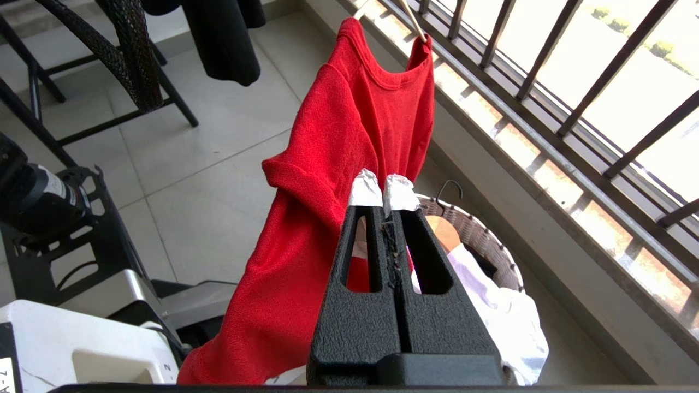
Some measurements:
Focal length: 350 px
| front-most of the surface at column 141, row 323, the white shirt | The surface at column 141, row 323. |
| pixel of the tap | Not in the image. |
